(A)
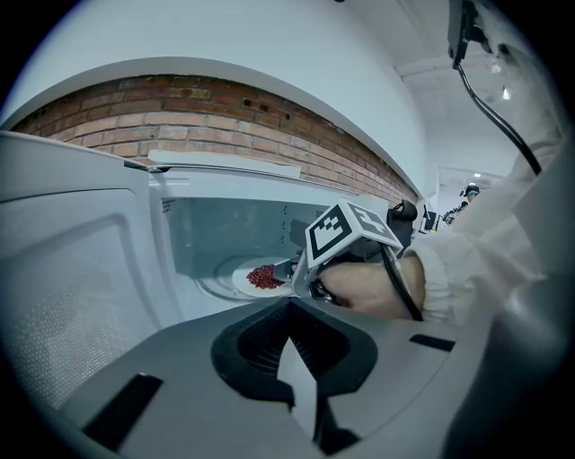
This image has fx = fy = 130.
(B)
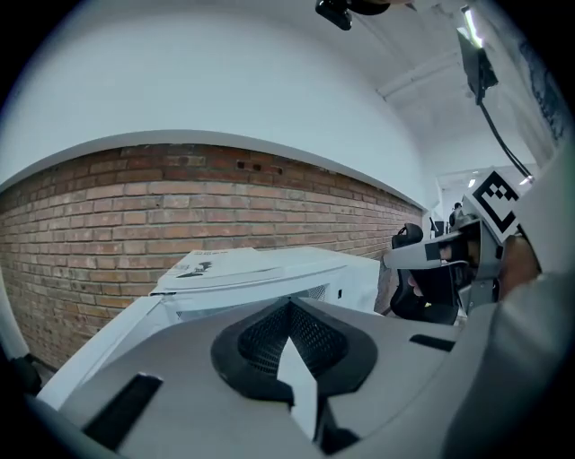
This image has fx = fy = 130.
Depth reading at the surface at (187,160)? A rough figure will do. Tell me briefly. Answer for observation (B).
About 45 cm.
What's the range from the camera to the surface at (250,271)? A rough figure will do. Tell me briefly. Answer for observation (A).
Around 32 cm.
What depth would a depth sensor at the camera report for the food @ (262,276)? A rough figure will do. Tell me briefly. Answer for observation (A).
31 cm or so.
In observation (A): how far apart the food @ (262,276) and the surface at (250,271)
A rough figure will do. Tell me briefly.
They're about 4 cm apart.
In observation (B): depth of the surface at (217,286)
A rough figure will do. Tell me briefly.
The camera is 17 cm from the surface at (217,286).
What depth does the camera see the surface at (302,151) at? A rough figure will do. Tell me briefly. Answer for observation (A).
Looks like 61 cm.
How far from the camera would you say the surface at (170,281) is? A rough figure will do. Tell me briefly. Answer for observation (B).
Roughly 14 cm.
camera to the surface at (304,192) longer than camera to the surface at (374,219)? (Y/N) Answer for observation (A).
Y
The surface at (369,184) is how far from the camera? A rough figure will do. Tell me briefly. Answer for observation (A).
Around 99 cm.
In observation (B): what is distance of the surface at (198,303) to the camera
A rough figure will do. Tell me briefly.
16 cm from the camera.
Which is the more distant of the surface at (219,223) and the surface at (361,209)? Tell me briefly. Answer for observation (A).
The surface at (219,223) is the more distant one.
